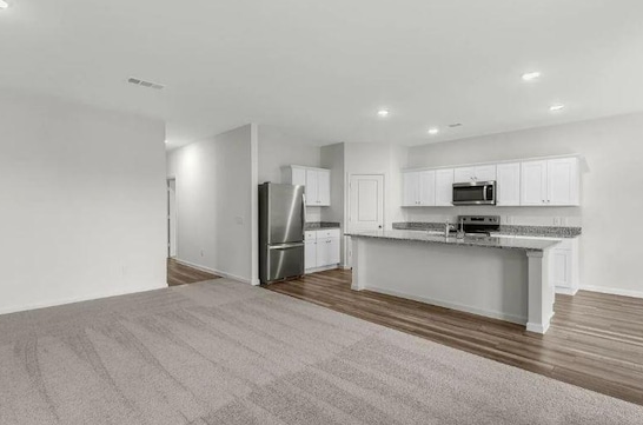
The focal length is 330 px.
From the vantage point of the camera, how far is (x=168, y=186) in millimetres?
9121

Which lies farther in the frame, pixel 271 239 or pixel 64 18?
pixel 271 239

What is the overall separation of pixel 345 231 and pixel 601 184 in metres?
4.60

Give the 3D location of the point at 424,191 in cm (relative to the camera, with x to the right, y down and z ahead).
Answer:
(224, -46, 711)

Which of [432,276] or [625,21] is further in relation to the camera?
[432,276]

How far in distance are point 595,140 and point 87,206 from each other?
8046 millimetres

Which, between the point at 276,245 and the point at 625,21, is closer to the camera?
the point at 625,21

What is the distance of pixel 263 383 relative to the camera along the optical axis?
257cm

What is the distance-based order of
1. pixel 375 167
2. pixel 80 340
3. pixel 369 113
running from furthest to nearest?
pixel 375 167 → pixel 369 113 → pixel 80 340

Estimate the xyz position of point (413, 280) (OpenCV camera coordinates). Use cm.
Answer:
(139, 102, 489)

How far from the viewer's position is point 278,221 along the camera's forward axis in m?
6.05

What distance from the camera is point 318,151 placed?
26.1 ft

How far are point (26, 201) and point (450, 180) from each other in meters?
7.03

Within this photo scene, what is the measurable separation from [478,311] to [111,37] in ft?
16.3

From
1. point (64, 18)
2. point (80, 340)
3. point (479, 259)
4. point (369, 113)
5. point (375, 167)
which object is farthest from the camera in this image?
point (375, 167)

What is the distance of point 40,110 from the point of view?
4.50 meters

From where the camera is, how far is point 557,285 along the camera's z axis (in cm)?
524

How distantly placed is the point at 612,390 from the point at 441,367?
1236 mm

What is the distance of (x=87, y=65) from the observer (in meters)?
3.46

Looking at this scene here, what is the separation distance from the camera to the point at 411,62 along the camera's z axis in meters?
3.39

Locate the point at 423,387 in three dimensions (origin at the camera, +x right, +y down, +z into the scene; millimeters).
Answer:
(780, 1342, 2495)

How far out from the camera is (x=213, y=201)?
686cm

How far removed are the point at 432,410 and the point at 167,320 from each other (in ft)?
10.4
